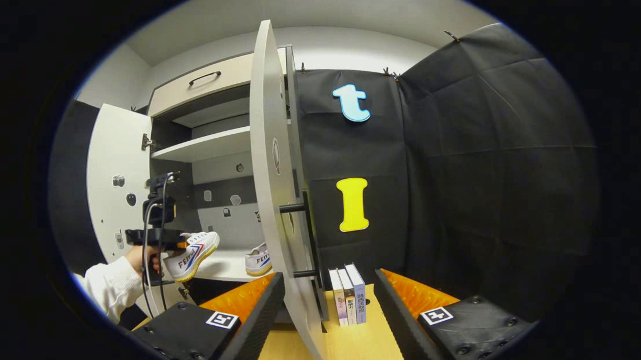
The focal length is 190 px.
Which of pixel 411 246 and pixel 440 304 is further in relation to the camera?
pixel 411 246

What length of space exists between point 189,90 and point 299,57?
94.2 cm

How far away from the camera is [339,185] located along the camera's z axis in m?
0.983

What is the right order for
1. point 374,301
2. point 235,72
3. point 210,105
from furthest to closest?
point 374,301
point 210,105
point 235,72

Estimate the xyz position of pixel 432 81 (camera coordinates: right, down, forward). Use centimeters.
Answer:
(58.2, -60.9, 72.4)

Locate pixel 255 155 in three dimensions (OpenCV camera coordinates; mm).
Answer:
(-64, -27, 172)

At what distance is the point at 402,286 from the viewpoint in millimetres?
98

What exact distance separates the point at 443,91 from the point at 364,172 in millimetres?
665

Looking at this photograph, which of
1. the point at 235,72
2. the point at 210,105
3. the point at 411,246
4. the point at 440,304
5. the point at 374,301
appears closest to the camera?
the point at 440,304

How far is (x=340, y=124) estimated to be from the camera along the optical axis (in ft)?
3.281

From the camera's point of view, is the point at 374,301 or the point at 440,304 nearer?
the point at 440,304

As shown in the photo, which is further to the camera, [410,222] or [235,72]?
[410,222]

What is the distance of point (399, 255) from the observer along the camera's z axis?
0.999 meters

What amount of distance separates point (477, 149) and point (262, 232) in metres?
0.963

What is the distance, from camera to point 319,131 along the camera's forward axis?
0.985 m

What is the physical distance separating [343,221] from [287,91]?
0.782 m

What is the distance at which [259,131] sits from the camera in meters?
0.173

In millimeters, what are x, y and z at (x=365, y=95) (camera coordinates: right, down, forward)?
(278, -610, 1036)

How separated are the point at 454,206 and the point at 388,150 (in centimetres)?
52.2

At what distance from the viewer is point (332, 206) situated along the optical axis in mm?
975

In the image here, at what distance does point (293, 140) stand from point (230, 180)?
43.7 centimetres

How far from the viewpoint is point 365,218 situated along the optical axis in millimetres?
990

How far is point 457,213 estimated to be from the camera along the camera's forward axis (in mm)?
649
